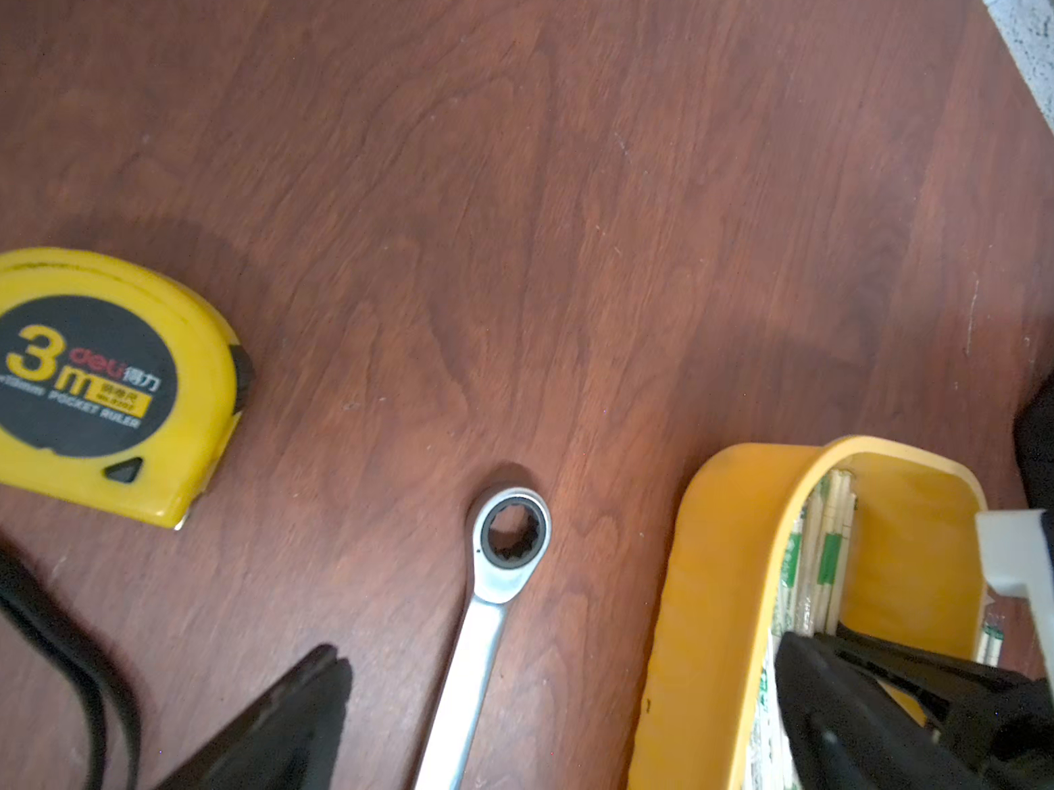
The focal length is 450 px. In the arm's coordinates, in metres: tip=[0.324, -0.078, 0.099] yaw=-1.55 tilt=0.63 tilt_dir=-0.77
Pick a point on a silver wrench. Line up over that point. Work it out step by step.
Silver wrench: pixel (490, 589)
Spot straight below the gripper: (473, 533)
Error right in the image ≈ 0.007 m
Error up in the image ≈ -0.020 m
Image right, in the arm's axes = (cos(yaw), sin(yaw)) = (cos(-1.55), sin(-1.55)) = (0.021, -1.000)
Image up, in the arm's axes = (-sin(yaw), cos(yaw)) = (1.000, 0.021)
Move = error right · image right + error up · image up = 0.007 · (0.021, -1.000) + (-0.020) · (1.000, 0.021) = (-0.020, -0.007) m
Goal = tip + move = (0.324, -0.078) + (-0.020, -0.007) = (0.304, -0.085) m
Length of the move = √((-0.020)² + (-0.007)²) = 0.021 m
Already lined up (within 0.02 m)? 0.021 ≥ 0.02, so no
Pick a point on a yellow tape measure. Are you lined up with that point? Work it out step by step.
Yellow tape measure: pixel (69, 380)
Spot straight below the gripper: (473, 533)
Error right in the image ≈ -0.096 m
Error up in the image ≈ 0.053 m
Image right, in the arm's axes = (cos(yaw), sin(yaw)) = (cos(-1.55), sin(-1.55)) = (0.021, -1.000)
Image up, in the arm's axes = (-sin(yaw), cos(yaw)) = (1.000, 0.021)
Move = error right · image right + error up · image up = -0.096 · (0.021, -1.000) + 0.053 · (1.000, 0.021) = (0.051, 0.097) m
Goal = tip + move = (0.324, -0.078) + (0.051, 0.097) = (0.375, 0.019) m
Length of the move = √(0.051² + 0.097²) = 0.110 m
Lined up (within 0.02 m)? 0.110 ≥ 0.02, so no
